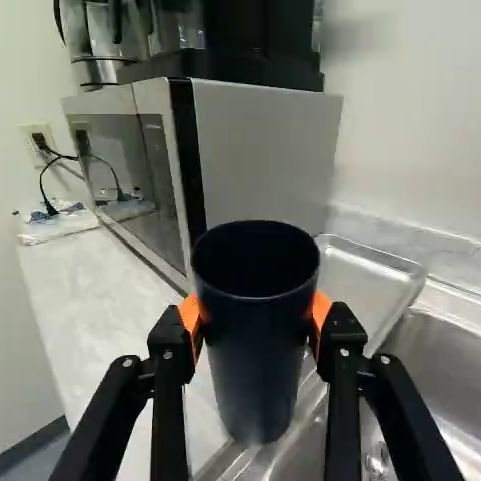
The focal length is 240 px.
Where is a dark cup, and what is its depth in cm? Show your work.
Location: (255, 266)
Edge pixels: (255, 220), (255, 442)
Apparent size = 442 - 220 = 222 px
Physical size ≈ 17.8 cm
Distance from the camera = focal length × physical size / apparent size = 240 × 17.8 / 222 = 19.2 cm
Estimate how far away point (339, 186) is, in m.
0.60
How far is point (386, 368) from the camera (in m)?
0.12
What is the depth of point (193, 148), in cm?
27.6
